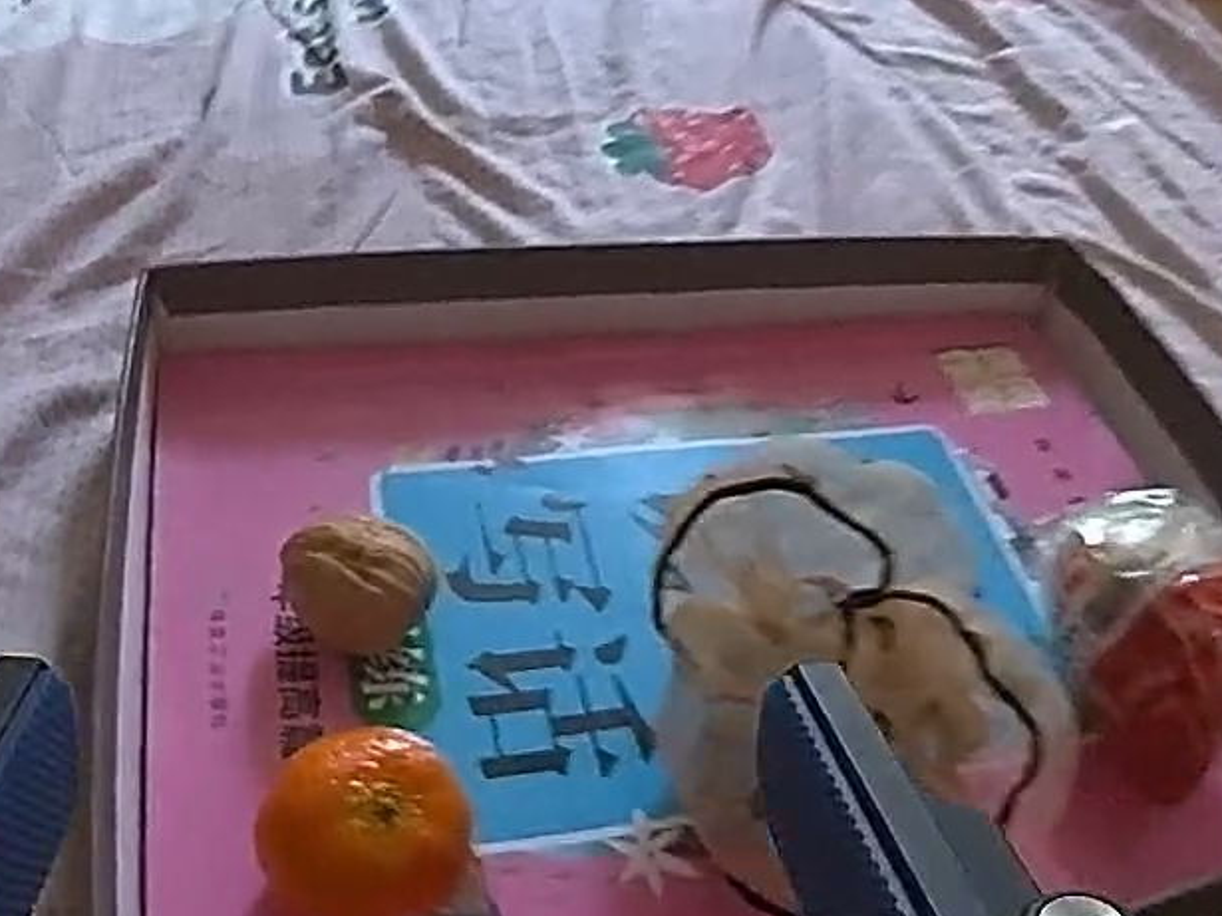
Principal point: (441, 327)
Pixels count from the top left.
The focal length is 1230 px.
Operator: I need the 3D location of the walnut in the camera's coordinate frame (x right, y down, z forward). What is it in m?
Robot: -0.017, 0.048, 0.264
